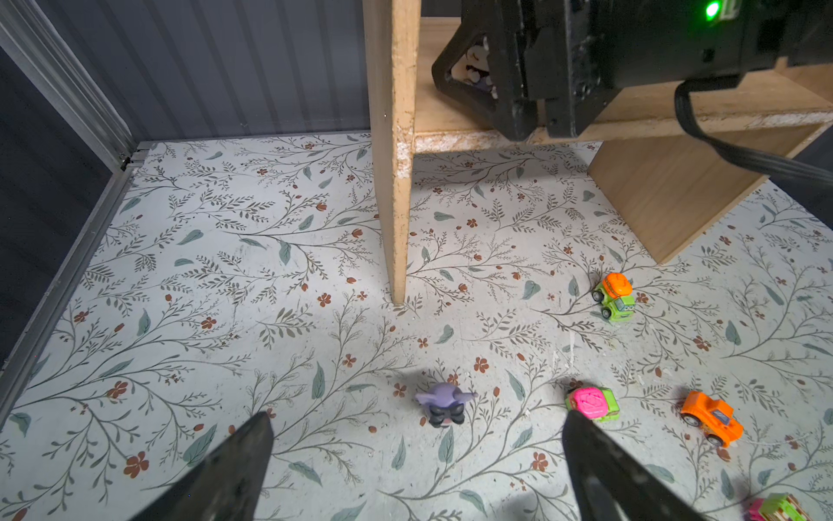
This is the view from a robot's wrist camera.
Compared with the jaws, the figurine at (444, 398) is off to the right.
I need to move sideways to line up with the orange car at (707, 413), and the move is 11.4 inches right.
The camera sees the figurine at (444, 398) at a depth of 10.1 inches.
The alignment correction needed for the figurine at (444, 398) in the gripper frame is 1.0 inches right and 5.0 inches down.
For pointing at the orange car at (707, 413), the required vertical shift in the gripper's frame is down.
